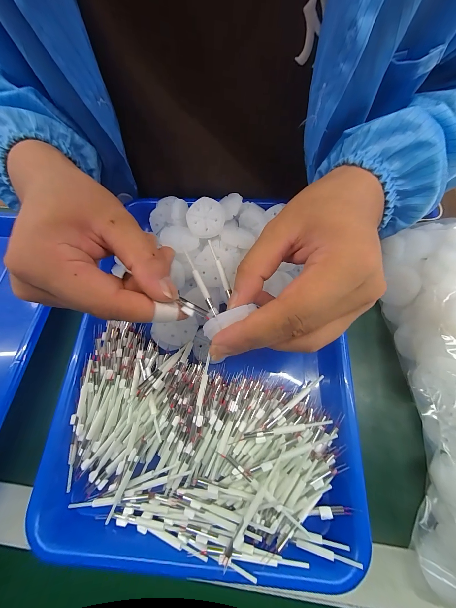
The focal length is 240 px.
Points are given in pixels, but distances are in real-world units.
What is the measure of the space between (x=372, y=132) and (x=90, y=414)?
0.307 meters

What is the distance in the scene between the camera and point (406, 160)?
16.8cm

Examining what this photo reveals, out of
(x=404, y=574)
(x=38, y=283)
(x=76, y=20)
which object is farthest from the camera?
(x=404, y=574)

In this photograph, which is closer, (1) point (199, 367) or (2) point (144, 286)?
(2) point (144, 286)

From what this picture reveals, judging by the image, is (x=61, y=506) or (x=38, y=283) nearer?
(x=38, y=283)

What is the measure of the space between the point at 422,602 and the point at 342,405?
0.137 m

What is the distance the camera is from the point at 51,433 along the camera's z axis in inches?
7.86

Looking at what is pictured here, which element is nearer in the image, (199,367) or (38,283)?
(38,283)

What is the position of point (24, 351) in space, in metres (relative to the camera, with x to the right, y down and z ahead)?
(-0.190, 0.044, 0.227)

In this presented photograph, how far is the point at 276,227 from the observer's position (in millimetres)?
152

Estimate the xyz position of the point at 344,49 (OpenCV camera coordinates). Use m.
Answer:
(0.068, -0.148, 0.142)

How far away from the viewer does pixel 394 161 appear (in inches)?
6.68

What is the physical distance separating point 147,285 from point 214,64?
20.1 cm

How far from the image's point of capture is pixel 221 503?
18.0 centimetres

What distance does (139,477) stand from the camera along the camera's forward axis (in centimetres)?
19.7

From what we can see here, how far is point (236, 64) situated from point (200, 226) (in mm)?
134

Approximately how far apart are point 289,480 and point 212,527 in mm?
63

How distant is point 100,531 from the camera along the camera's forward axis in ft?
0.614

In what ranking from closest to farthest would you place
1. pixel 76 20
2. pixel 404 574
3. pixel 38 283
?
pixel 38 283, pixel 76 20, pixel 404 574

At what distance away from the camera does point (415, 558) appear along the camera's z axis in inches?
6.96

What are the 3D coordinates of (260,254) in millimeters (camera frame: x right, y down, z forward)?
(20, -31, 151)

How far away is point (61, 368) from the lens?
257 millimetres

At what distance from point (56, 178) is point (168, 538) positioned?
0.258 meters
